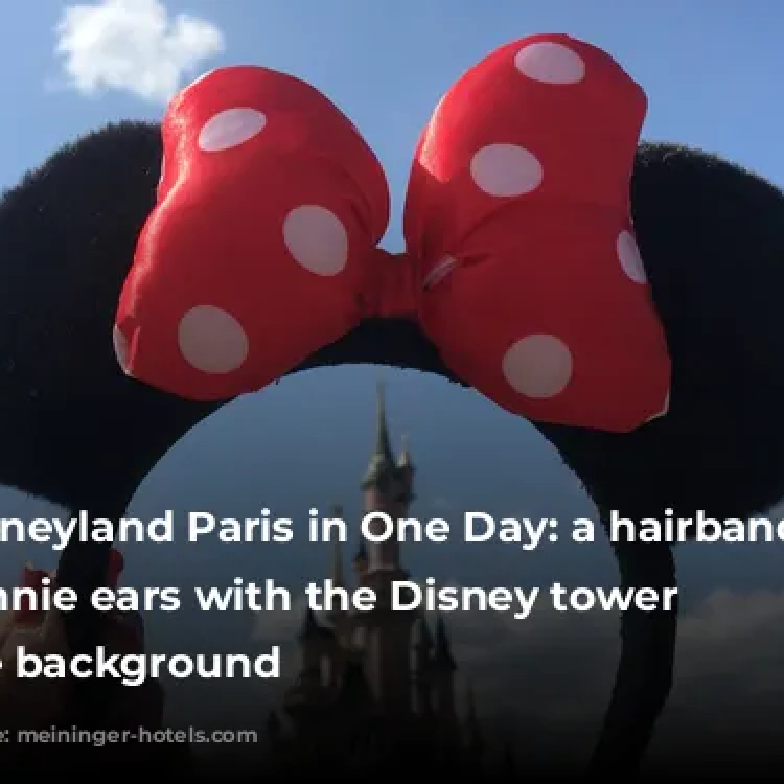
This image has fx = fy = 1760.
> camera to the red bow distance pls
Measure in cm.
About 44.4 cm.
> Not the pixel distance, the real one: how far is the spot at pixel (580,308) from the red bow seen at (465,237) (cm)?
About 3.6 cm.
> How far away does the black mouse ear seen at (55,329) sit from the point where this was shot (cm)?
About 47.6 cm.
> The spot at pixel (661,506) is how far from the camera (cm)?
About 48.4 cm.
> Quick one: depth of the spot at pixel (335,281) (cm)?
About 43.6 cm.
